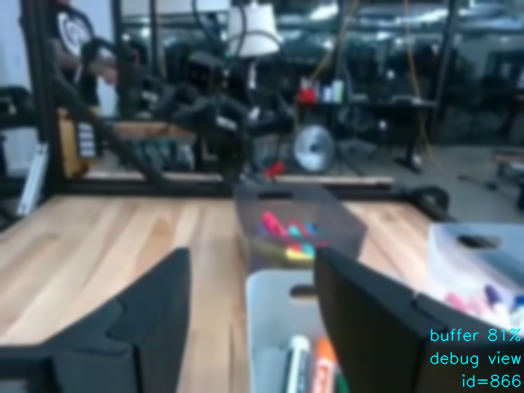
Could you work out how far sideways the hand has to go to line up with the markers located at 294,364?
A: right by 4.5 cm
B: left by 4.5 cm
A
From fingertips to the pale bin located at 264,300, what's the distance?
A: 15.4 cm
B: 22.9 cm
B
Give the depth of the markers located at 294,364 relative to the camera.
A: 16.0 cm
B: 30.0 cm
B
